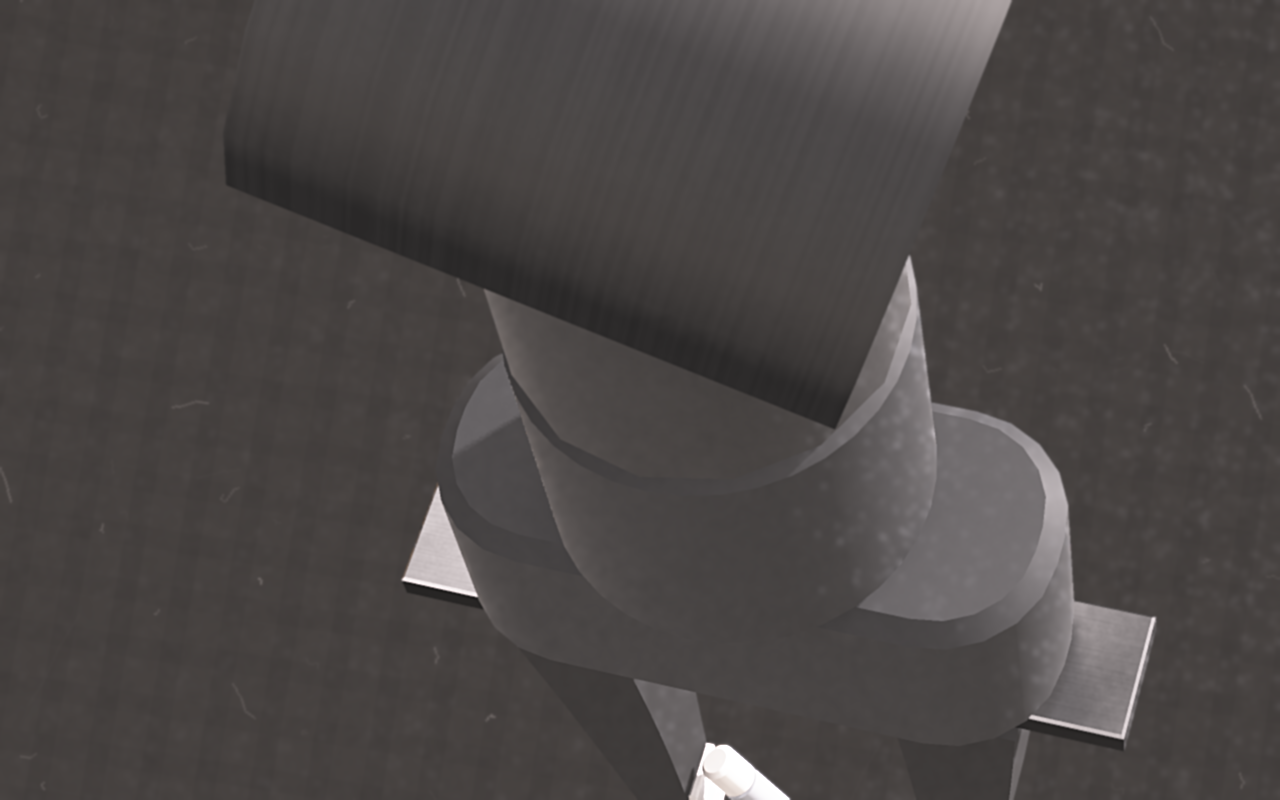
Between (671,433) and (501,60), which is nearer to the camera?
(501,60)

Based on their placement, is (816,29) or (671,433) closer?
(816,29)

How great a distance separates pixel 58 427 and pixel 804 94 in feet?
3.786

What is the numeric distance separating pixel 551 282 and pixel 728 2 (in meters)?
0.047

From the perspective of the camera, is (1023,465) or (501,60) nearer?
(501,60)

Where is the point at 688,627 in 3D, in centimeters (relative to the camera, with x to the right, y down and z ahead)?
(0.8, 3.6, 56.6)

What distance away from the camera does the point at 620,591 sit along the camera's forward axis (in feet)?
1.859

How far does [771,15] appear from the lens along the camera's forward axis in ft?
1.440

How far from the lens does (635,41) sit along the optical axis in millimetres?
439

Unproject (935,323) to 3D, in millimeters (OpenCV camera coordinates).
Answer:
(129, -33, 1564)

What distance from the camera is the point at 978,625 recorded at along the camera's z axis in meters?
0.569

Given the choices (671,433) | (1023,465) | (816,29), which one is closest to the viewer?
(816,29)

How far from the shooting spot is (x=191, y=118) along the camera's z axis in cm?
157.3

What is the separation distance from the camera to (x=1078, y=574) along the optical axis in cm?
155.2

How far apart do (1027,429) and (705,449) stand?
1055 millimetres

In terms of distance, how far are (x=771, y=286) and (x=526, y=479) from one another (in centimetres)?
15.0

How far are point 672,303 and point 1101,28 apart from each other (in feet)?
3.774

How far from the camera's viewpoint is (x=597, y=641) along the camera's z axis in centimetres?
60.7

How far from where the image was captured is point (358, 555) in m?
1.552

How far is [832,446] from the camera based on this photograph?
527 mm

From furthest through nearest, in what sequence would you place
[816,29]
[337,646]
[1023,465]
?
[337,646] → [1023,465] → [816,29]

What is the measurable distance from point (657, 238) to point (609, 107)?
0.018 m

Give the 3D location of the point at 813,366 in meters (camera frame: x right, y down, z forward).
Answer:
(0.022, -0.004, 0.456)
